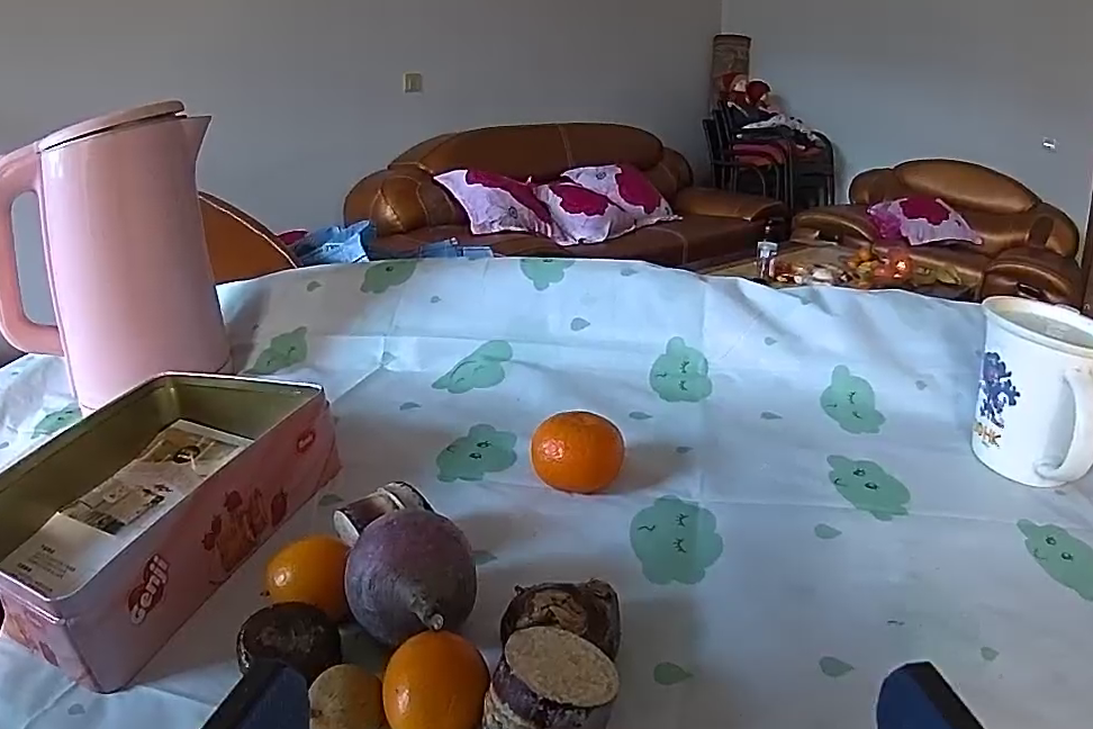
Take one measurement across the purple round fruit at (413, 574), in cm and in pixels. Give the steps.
Real span ≈ 4.8 cm
Edge pixels: (346, 590), (474, 561)
Apparent span = √((474 − 346)² + (590 − 561)²) = 131 px
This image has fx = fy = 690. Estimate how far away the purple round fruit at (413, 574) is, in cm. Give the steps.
Distance from the camera = focal length × real span / apparent span = 690 × 4.8 / 131 = 25.3 cm
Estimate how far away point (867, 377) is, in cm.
45.9
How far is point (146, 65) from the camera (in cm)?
178.5
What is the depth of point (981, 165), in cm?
338.3
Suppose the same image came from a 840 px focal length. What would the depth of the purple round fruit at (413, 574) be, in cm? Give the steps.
Distance from the camera = focal length × real span / apparent span = 840 × 4.8 / 131 = 30.8 cm
